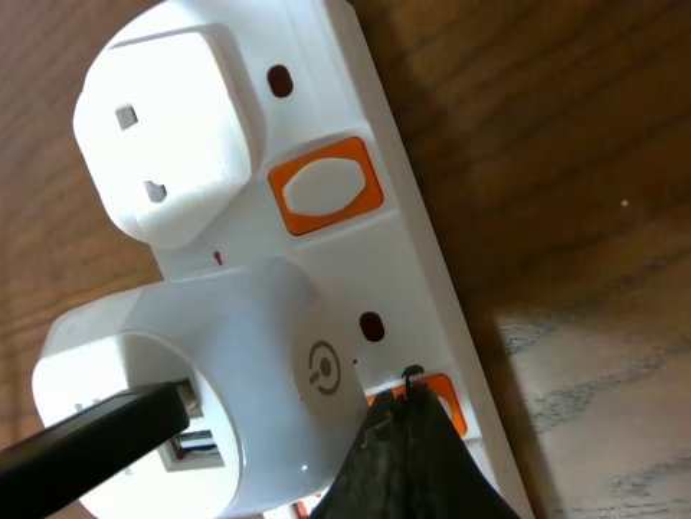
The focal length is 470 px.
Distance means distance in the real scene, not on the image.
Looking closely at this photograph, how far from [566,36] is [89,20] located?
13.8 centimetres

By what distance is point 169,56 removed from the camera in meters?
0.102

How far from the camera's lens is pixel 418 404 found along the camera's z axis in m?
0.085

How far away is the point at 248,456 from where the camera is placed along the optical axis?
78mm

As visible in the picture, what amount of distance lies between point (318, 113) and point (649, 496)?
0.117m

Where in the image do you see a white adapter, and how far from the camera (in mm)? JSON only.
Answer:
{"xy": [203, 376], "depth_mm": 77}

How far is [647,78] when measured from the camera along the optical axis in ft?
0.286

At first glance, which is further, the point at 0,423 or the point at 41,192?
the point at 0,423

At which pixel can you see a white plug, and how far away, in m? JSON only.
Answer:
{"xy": [166, 137], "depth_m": 0.106}

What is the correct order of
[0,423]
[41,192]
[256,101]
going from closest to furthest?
[256,101]
[41,192]
[0,423]

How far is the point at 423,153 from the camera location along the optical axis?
111 mm

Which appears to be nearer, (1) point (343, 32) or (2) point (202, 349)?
(2) point (202, 349)

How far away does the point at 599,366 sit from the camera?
104 millimetres

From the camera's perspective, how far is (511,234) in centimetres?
10.6

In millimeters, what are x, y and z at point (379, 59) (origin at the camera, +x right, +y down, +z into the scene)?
(8, -48, 111)

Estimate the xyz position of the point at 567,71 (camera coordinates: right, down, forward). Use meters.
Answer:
(0.047, -0.039, 0.093)

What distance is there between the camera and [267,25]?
0.317 feet

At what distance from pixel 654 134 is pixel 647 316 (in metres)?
0.039

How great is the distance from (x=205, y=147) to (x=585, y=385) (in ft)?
0.335
